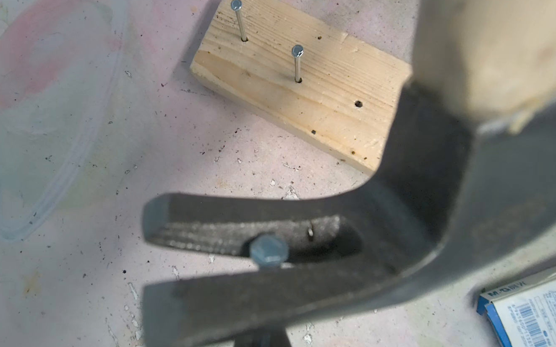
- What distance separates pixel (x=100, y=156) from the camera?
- The depth is 260 mm.
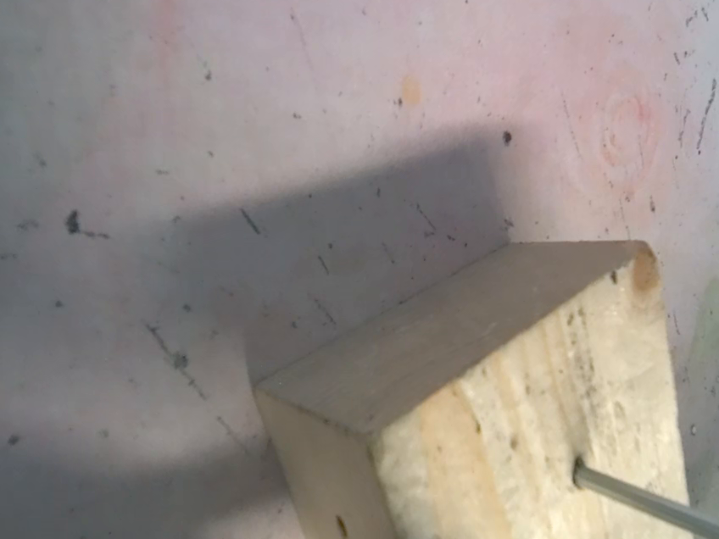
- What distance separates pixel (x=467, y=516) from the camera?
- The depth is 84 mm.
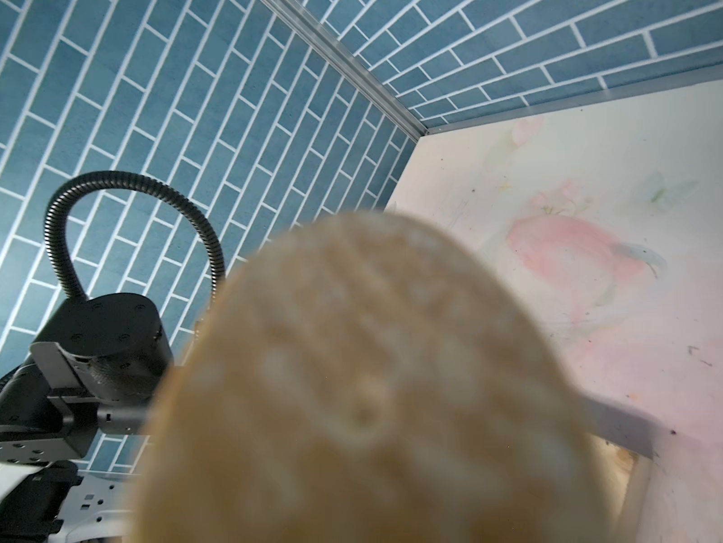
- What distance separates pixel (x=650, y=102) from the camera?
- The depth is 339 mm.
